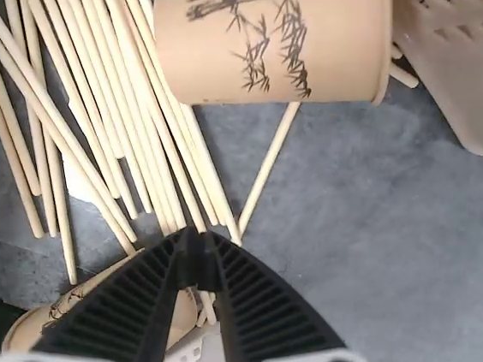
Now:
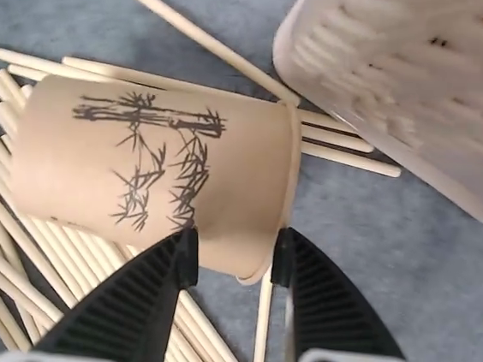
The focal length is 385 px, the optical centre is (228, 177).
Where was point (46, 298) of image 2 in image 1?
[60, 119]
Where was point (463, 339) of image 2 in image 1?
[412, 244]
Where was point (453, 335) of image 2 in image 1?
[405, 238]
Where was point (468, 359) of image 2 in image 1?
[410, 262]
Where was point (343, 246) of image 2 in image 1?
[344, 140]
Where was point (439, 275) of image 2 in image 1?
[412, 186]
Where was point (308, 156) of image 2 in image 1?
hidden
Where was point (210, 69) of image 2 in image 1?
out of view
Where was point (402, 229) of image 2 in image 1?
[397, 139]
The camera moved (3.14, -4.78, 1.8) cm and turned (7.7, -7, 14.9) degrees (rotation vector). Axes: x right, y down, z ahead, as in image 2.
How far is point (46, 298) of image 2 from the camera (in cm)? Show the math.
Same point in image 1: (60, 119)
Lens distortion: small
With the camera's turn undone = (60, 119) rotated by (-7.7, 7, -14.9) degrees = (111, 209)
Parallax in y = 209 - 298 = -89 px
Pixels from centre = 209 - 177 = 32 px
Depth = (focal length * move down - pixels from centre * move ahead) / parallax = (385 * (-4.78) - 32 * 1.8) / (-89) = (-1840.3 - 57.6) / (-89) = -1897.9 / (-89) = 21.3 cm
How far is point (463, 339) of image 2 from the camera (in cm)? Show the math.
Same point in image 1: (412, 244)
Lens distortion: small
With the camera's turn undone = (412, 244) rotated by (-7.7, 7, -14.9) degrees = (499, 243)
Parallax in y = 243 - 339 = -96 px
Pixels from centre = 243 - 177 = 66 px
Depth = (focal length * move down - pixels from centre * move ahead) / parallax = (385 * (-4.78) - 66 * 1.8) / (-96) = (-1840.3 - 118.8) / (-96) = -1959.1 / (-96) = 20.4 cm
